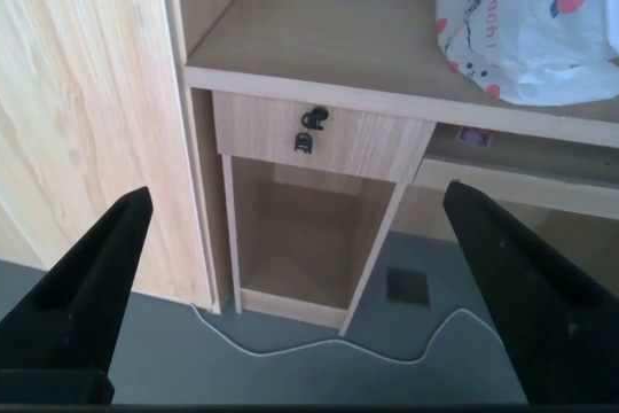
1. The locked drawer @ x=369, y=145 is fixed in place; which horizontal direction should the bag @ x=532, y=47 be shifted to reach it?
left
2. In the image, to move the bag @ x=532, y=47 to the locked drawer @ x=369, y=145, is the direction down or up?
down
